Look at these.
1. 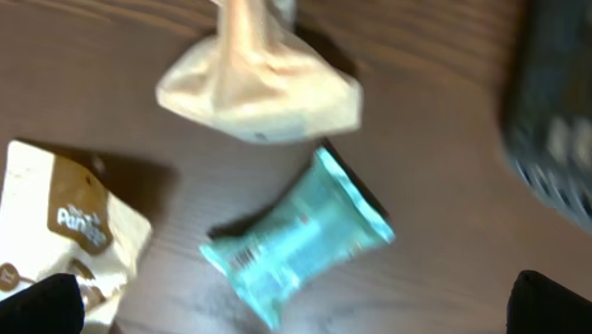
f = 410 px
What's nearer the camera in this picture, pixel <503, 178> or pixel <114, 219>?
pixel <114, 219>

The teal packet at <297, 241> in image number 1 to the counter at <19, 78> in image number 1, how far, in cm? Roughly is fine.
26 centimeters

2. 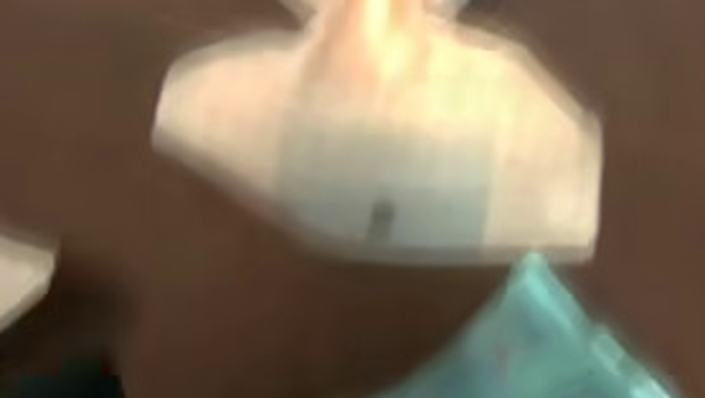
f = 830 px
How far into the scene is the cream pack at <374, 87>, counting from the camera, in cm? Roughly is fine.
26 centimeters

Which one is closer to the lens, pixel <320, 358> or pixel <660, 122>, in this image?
pixel <320, 358>

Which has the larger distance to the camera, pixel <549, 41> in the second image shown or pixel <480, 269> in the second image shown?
pixel <549, 41> in the second image shown

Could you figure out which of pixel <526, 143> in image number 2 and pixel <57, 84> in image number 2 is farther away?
pixel <57, 84> in image number 2

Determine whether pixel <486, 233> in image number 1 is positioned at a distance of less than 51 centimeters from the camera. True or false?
true

